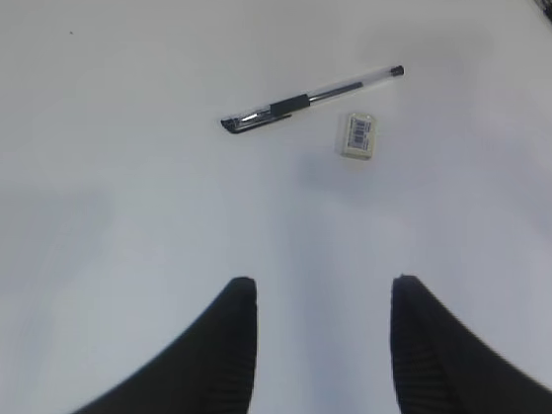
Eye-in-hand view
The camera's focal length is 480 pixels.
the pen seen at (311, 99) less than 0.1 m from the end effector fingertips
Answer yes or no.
No.
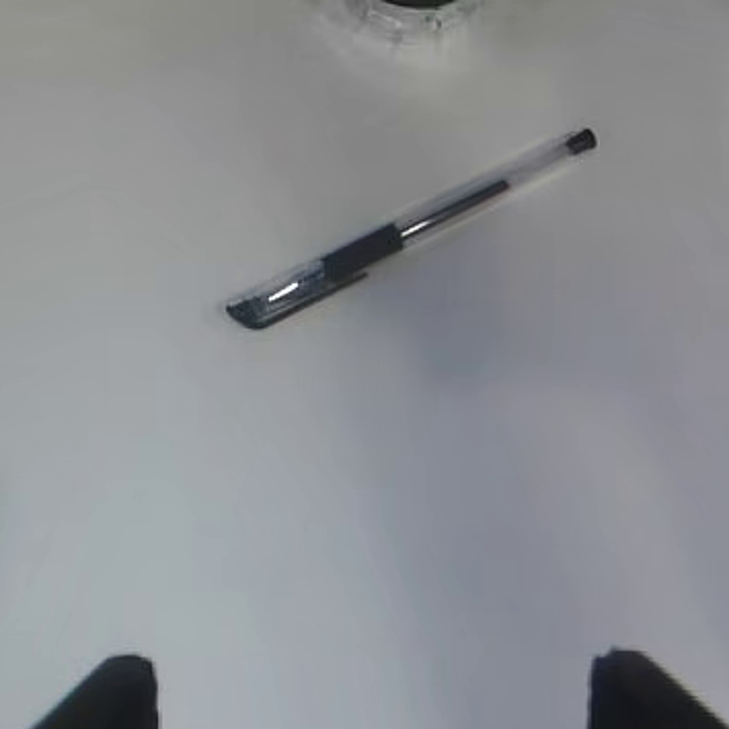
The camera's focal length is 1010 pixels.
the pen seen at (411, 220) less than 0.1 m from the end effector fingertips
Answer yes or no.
No.
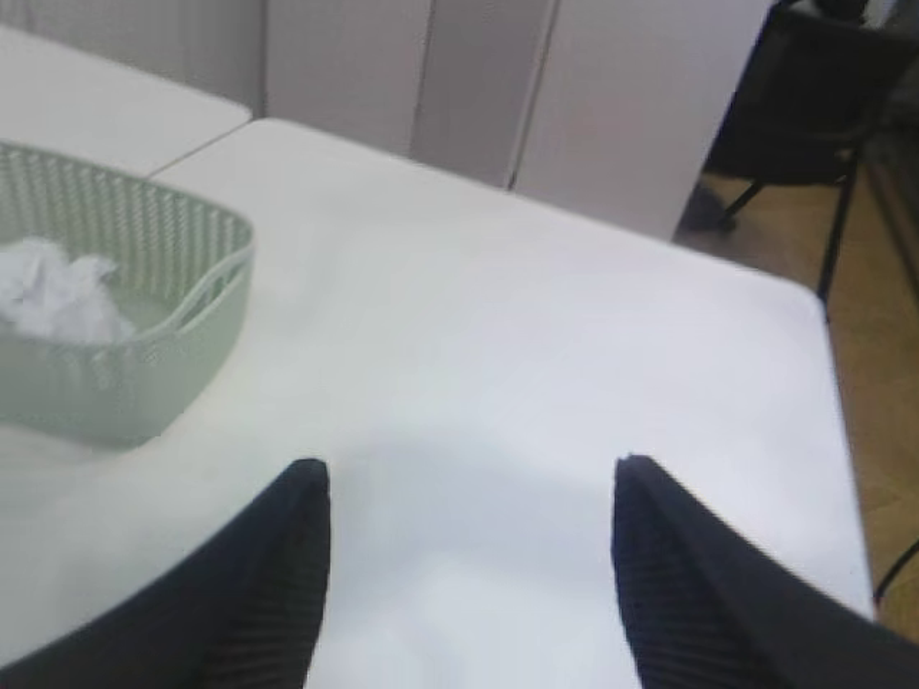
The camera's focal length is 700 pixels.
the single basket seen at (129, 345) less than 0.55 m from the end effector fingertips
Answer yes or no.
Yes.
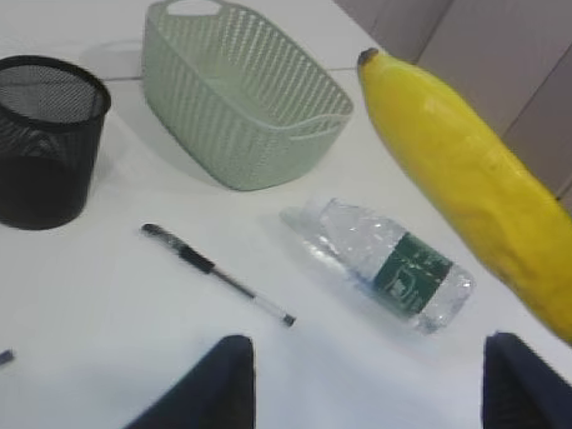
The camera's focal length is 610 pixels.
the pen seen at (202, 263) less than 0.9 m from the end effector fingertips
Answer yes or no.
Yes.
